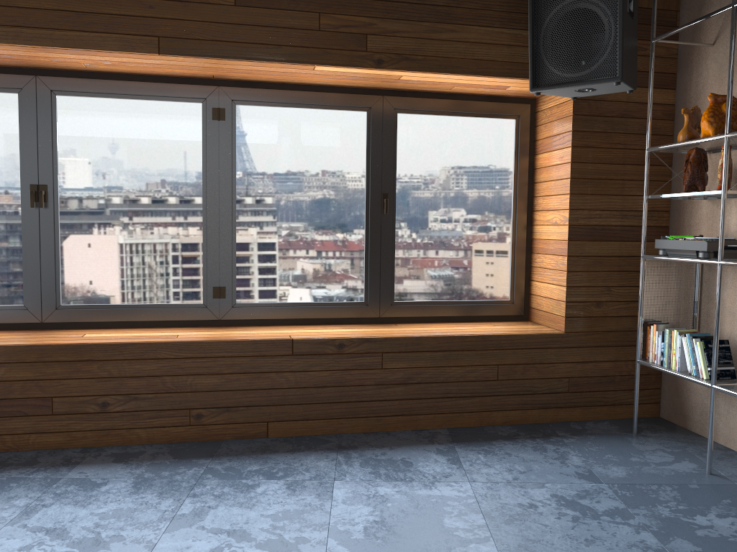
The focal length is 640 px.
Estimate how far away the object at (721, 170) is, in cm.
307.4
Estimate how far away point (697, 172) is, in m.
3.212
